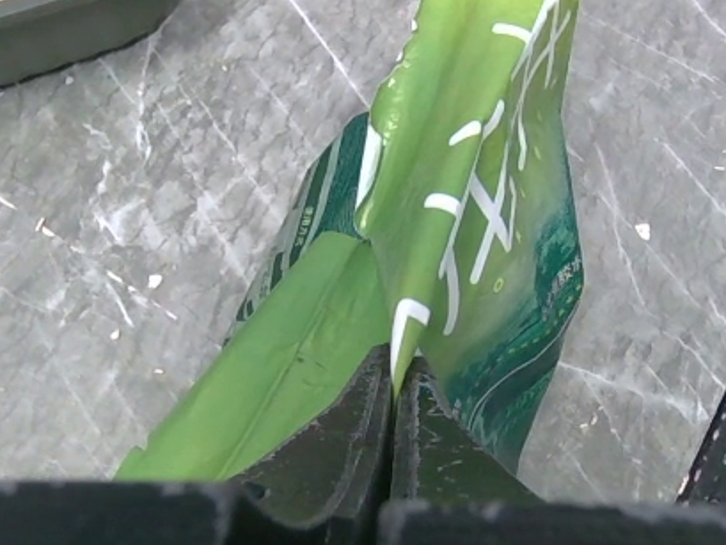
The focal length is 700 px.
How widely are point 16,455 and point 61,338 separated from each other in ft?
0.17

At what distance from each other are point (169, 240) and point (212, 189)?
0.03 m

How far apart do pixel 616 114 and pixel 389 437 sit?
1.083ft

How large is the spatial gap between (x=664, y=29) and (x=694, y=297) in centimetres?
17.4

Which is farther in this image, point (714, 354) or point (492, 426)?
point (714, 354)

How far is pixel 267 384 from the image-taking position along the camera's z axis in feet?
0.57

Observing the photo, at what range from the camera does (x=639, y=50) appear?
399 millimetres

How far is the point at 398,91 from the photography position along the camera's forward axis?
16.1cm

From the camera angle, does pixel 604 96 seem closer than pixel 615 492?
No

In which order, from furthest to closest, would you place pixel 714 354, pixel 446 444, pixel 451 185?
1. pixel 714 354
2. pixel 451 185
3. pixel 446 444

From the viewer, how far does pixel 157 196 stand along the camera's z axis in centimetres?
34.8

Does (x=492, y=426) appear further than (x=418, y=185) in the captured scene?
Yes

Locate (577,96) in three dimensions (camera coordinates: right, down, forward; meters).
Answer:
(0.121, -0.099, 0.383)

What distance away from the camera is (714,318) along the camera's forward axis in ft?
1.10

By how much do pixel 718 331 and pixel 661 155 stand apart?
0.10 metres

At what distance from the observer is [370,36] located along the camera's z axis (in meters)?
0.39

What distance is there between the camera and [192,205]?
0.35 metres

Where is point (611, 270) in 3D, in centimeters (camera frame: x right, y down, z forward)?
(12.6, -0.1, 34.3)

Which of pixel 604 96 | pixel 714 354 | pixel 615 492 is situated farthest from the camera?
pixel 604 96

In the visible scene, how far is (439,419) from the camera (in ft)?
0.34

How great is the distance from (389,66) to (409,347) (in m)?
0.29

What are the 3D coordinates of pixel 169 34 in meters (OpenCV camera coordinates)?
(-0.103, -0.127, 0.385)

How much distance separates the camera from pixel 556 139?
19.2 cm
